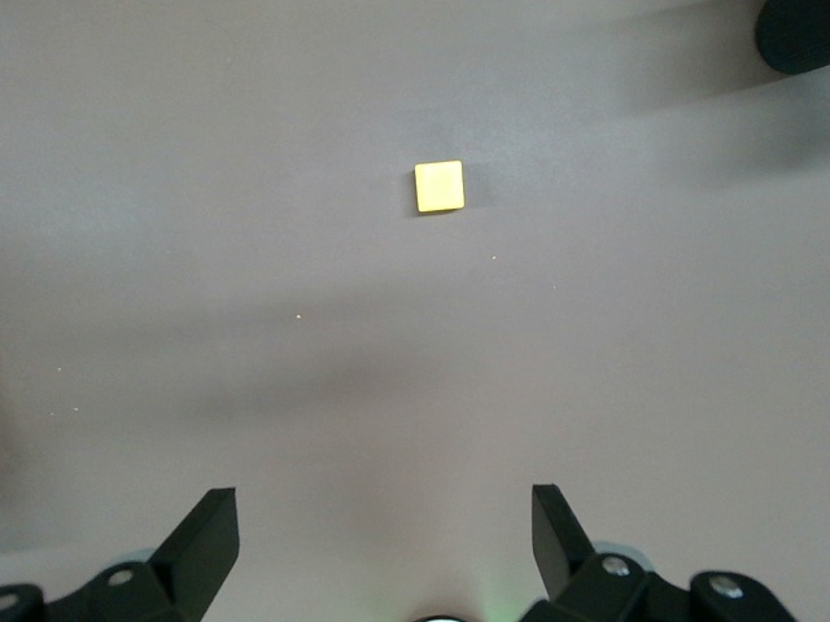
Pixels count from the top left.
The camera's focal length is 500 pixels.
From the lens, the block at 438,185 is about 53.1 cm away.
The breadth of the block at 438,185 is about 5.1 cm.
